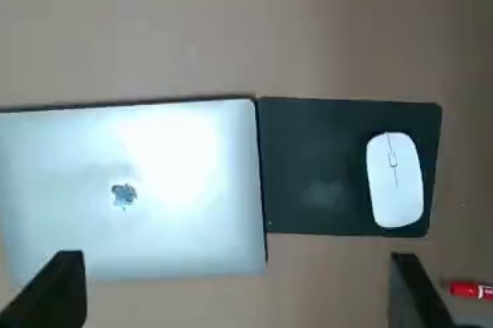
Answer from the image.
How far should the hand move laterally to line up with the silver laptop?
a. right: 0.13 meters b. left: 0.13 meters
b
Determine the axial distance between the fingertips and the silver laptop.
a. 0.20 meters b. 0.41 meters c. 0.10 meters
b
